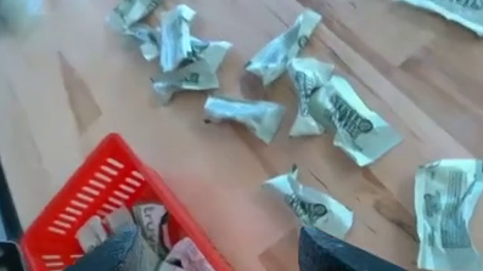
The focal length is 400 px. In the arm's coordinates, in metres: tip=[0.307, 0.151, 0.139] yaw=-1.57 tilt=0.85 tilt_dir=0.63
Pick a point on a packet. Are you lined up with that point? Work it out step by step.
Packet: at (450, 184)
Going straight down, the gripper lands at: (350, 267)
Offset right in the picture ≈ 0.057 m
Offset up in the picture ≈ 0.041 m
Picture right, in the arm's axes = (cos(yaw), sin(yaw)) = (cos(-1.57), sin(-1.57)) = (0.001, -1.000)
Picture up, in the arm's axes = (-sin(yaw), cos(yaw)) = (1.000, 0.001)
Move = offset right * picture right + offset up * picture up = 0.057 * (0.001, -1.000) + 0.041 * (1.000, 0.001) = (0.041, -0.057) m
New position = tip + move = (0.307, 0.151) + (0.041, -0.057) = (0.348, 0.094) m
Length of the move = sqrt(0.041^2 + (-0.057)^2) = 0.070 m
Lined up (within 0.02 m)? 0.070 >= 0.02, so no
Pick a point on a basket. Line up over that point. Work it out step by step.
Basket: at (114, 182)
Going straight down, the gripper lands at: (350, 267)
Offset right in the picture ≈ -0.152 m
Offset up in the picture ≈ 0.065 m
Picture right, in the arm's axes = (cos(yaw), sin(yaw)) = (cos(-1.57), sin(-1.57)) = (0.001, -1.000)
Picture up, in the arm's axes = (-sin(yaw), cos(yaw)) = (1.000, 0.001)
Move = offset right * picture right + offset up * picture up = -0.152 * (0.001, -1.000) + 0.065 * (1.000, 0.001) = (0.065, 0.152) m
New position = tip + move = (0.307, 0.151) + (0.065, 0.152) = (0.372, 0.303) m
Length of the move = sqrt(0.065^2 + 0.152^2) = 0.165 m
Lined up before moving (within 0.02 m)? 0.165 >= 0.02, so no
